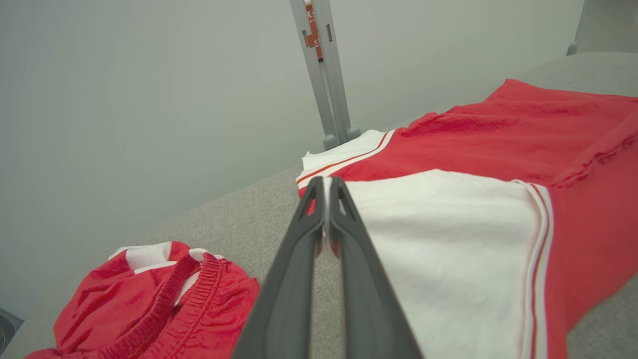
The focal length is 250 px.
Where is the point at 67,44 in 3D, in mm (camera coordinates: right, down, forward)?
(-454, -229, 410)

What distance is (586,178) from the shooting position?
0.195 m

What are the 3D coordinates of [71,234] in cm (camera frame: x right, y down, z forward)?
(-60.7, 15.4, 56.8)

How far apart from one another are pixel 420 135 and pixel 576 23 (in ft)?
3.403

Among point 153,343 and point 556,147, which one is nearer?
point 153,343

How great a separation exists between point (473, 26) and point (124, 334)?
0.921 meters

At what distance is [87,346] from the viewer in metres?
0.154

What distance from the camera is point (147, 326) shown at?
0.548ft

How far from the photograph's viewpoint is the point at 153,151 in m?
0.547

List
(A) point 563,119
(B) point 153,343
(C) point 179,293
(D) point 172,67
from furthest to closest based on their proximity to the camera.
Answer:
(D) point 172,67 → (A) point 563,119 → (C) point 179,293 → (B) point 153,343

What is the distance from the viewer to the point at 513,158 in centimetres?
23.1

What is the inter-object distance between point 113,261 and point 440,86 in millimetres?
823

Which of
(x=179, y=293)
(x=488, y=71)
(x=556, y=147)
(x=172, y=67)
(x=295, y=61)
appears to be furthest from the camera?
(x=488, y=71)

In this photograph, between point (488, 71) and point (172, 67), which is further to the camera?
point (488, 71)

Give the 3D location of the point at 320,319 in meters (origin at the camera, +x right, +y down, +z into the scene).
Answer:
(0.001, 0.104, 0.169)

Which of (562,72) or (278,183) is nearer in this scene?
(278,183)

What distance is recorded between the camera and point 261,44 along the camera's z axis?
520mm

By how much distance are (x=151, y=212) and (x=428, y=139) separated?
660mm

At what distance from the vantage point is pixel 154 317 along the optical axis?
6.80 inches

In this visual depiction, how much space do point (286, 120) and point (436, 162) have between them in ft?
1.411

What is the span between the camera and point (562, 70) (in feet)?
1.336

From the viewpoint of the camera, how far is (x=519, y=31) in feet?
2.390

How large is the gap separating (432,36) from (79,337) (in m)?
0.823
